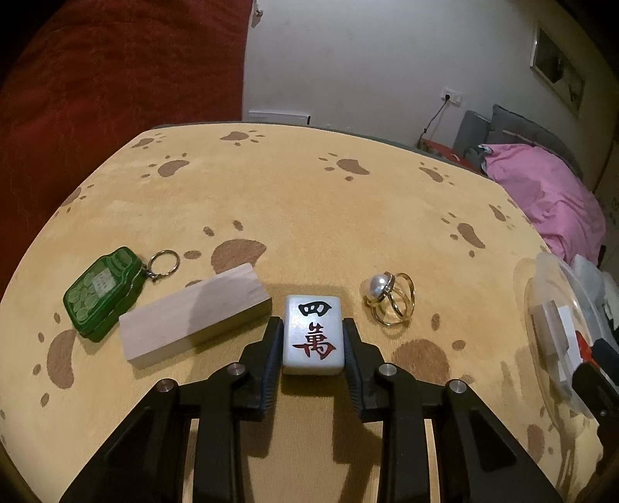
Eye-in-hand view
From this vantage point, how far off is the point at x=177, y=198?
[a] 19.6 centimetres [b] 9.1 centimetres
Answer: a
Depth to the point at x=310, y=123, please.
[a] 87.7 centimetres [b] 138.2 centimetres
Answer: b
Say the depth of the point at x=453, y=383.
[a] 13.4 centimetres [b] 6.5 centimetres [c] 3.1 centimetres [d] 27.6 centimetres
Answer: b
